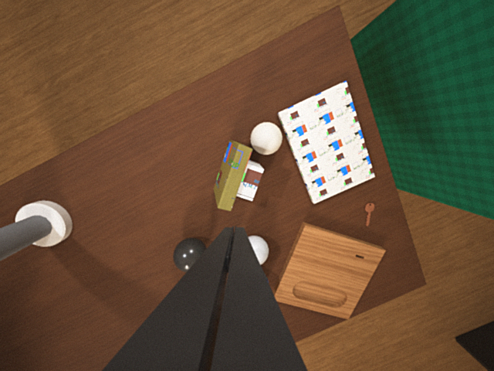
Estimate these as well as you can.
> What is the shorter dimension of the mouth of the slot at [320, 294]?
about 4.9 cm
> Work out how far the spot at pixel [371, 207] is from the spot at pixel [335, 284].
about 19.1 cm
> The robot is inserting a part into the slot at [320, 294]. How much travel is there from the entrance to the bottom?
about 0.8 cm
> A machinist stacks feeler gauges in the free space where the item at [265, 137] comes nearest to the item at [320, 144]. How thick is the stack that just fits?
about 1.7 cm
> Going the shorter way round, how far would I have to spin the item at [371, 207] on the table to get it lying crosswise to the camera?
about 90 deg
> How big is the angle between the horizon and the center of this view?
about 76 deg
